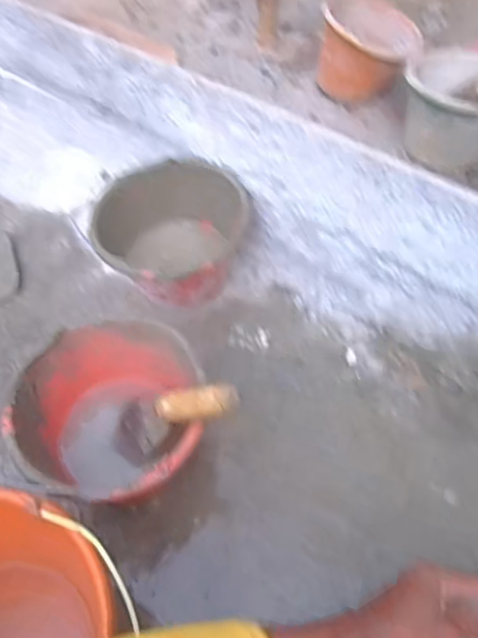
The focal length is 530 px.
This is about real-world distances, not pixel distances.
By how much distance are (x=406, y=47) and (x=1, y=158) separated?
3.859 feet

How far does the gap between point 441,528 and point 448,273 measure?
1.080ft

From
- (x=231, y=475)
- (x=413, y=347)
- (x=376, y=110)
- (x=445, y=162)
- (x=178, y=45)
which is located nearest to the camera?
(x=231, y=475)

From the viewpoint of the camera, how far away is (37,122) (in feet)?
4.126

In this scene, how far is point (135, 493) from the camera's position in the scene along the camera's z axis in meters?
0.572

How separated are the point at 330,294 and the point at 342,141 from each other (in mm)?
264

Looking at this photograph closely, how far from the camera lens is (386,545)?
69.5cm

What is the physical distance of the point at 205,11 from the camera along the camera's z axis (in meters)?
2.108

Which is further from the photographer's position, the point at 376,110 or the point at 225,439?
the point at 376,110

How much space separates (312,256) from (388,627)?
1.821 feet

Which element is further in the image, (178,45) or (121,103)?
(178,45)

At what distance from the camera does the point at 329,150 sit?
0.748 metres

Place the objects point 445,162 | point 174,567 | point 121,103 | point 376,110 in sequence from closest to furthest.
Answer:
point 174,567 < point 121,103 < point 445,162 < point 376,110

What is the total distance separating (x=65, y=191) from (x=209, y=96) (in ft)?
1.476

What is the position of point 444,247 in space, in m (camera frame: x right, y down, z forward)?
(0.268, -0.095, 0.703)

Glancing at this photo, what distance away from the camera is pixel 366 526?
71.2cm

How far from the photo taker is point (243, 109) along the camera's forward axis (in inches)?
31.56

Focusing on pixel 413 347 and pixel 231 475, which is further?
pixel 413 347

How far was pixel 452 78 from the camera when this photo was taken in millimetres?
1346

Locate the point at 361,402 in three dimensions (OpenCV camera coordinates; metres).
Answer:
(0.182, 0.123, 0.810)

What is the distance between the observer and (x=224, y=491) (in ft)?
2.441

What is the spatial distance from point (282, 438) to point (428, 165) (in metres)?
0.911

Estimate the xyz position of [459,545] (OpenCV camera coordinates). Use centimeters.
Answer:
(27.5, 28.2, 69.1)
